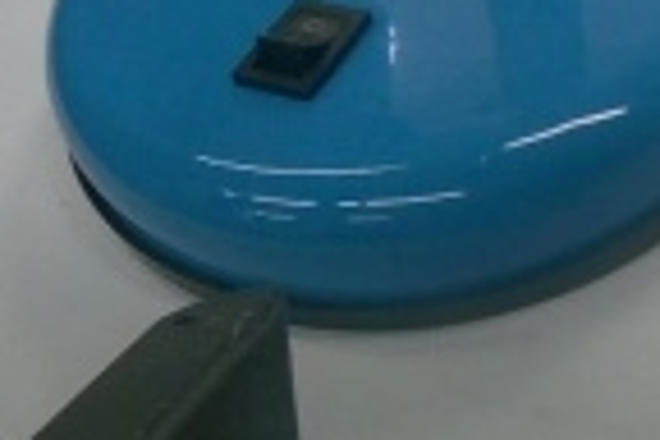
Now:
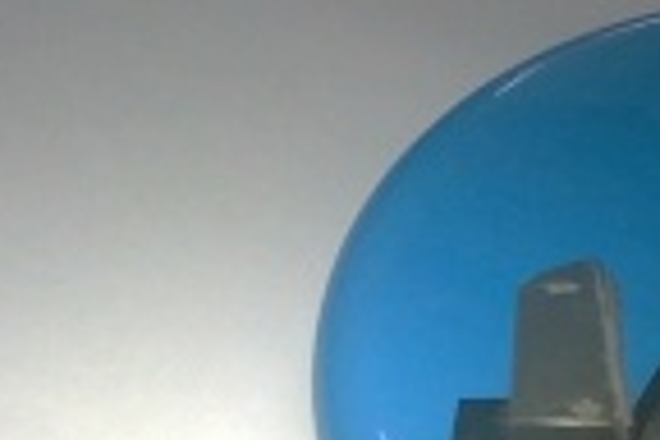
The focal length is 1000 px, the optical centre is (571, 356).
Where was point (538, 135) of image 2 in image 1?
out of view
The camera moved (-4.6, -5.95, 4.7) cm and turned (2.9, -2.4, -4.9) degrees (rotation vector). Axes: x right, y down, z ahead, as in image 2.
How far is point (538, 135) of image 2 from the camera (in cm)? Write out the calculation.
Match in image 1: out of view, so can't triangulate
Depth by eye: about 16.4 cm
